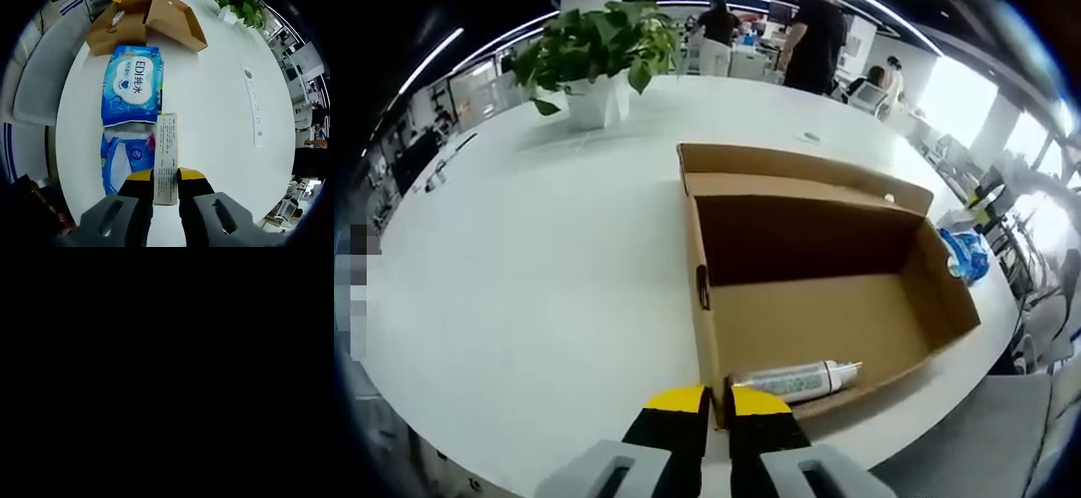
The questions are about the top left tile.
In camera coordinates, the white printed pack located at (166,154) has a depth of 12.0 centimeters.
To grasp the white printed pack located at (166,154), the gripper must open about 2.6 centimeters.
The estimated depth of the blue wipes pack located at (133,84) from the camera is 18.3 centimeters.
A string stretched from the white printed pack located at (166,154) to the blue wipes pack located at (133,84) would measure 13.5 centimeters.
